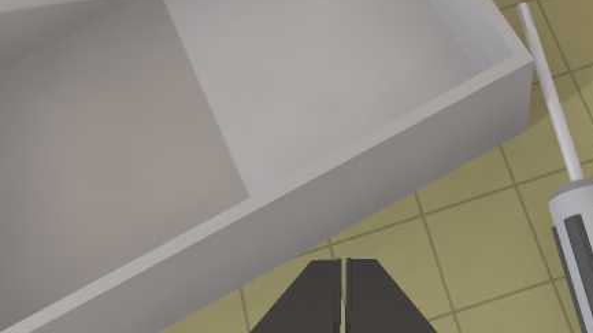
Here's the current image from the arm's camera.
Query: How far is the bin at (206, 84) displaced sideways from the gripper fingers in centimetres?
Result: left: 4.9
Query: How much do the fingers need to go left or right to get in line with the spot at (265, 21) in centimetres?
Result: left: 2.9
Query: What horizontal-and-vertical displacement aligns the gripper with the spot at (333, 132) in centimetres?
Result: left: 0.4, then up: 0.4
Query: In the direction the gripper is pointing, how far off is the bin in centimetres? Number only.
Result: 10.1
